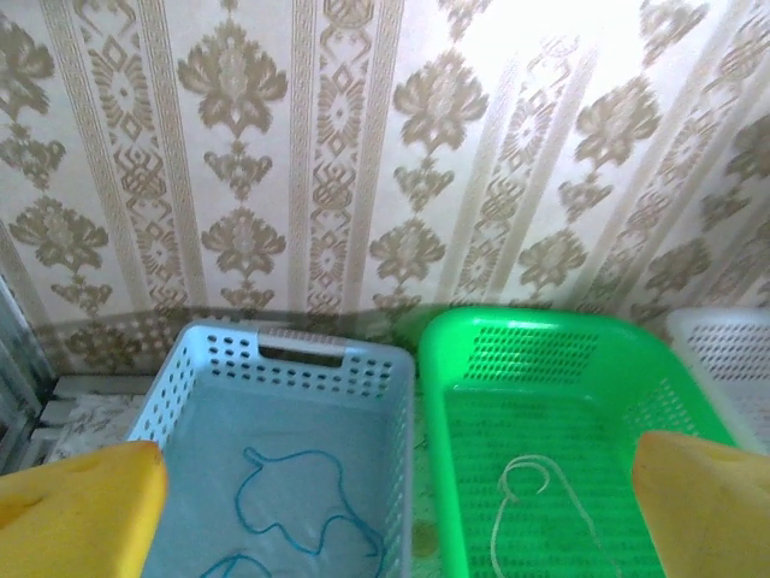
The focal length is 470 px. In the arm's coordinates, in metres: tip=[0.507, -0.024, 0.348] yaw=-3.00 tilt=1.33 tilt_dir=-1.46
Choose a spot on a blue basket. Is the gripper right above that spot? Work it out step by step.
Blue basket: at (289, 349)
Where the gripper would land: below the picture
Gap right in the picture ≈ -0.061 m
Gap up in the picture ≈ 0.247 m
Picture right, in the arm's axes = (cos(yaw), sin(yaw)) = (cos(-3.00), sin(-3.00)) = (-0.990, -0.141)
Picture up, in the arm's axes = (-sin(yaw), cos(yaw)) = (0.141, -0.990)
Move = gap right × picture right + gap up × picture up = -0.061 × (-0.990, -0.141) + 0.247 × (0.141, -0.990) = (0.095, -0.236) m
Goal = tip + move = (0.507, -0.024) + (0.095, -0.236) = (0.602, -0.260) m
Length of the move = √(0.095² + (-0.236)²) = 0.254 m
Lined up (within 0.02 m)? 0.254 ≥ 0.02, so no
